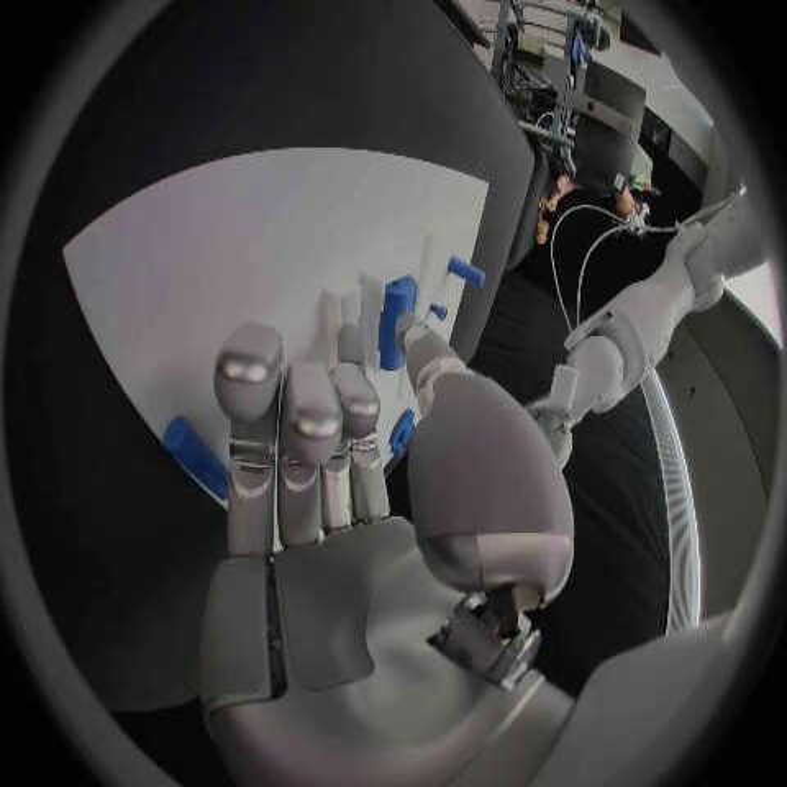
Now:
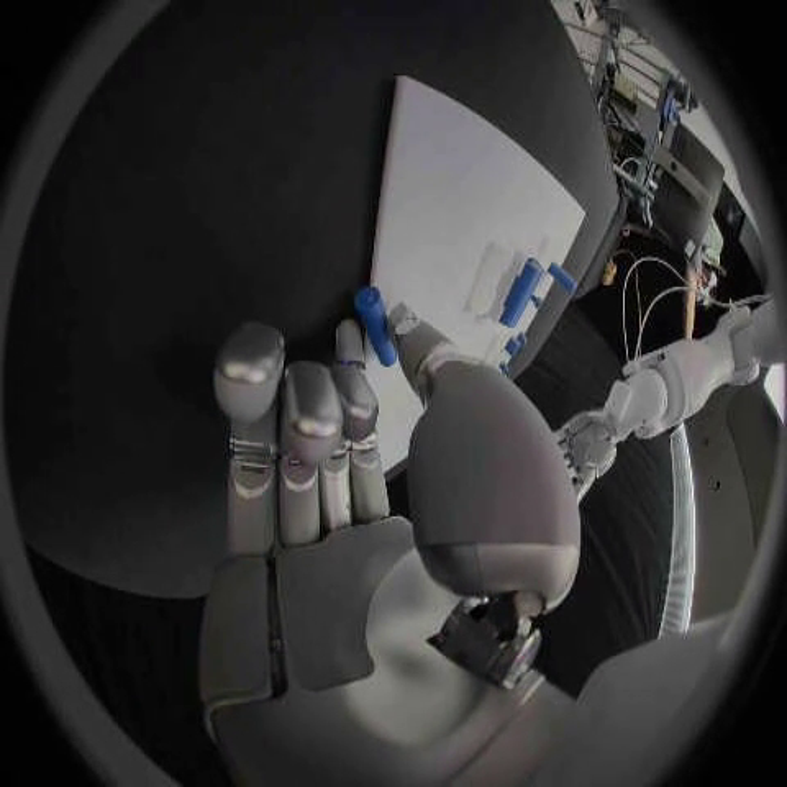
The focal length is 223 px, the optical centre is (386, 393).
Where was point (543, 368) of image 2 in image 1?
[494, 345]
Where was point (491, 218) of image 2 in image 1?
[306, 273]
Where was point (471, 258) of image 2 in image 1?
[298, 334]
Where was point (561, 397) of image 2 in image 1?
[517, 368]
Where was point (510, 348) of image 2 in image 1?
hidden
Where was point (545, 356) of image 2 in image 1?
[493, 333]
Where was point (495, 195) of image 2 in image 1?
[300, 242]
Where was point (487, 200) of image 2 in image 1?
[287, 257]
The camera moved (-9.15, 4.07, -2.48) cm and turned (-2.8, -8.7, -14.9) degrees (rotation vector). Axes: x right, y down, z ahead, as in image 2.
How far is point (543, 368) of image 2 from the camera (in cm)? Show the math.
Match in image 1: (494, 345)
Lens distortion: too large to triangulate
Estimated depth ≈ 142.2 cm
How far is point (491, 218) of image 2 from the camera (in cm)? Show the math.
Match in image 1: (306, 273)
Lens distortion: too large to triangulate
Estimated depth ≈ 14.0 cm
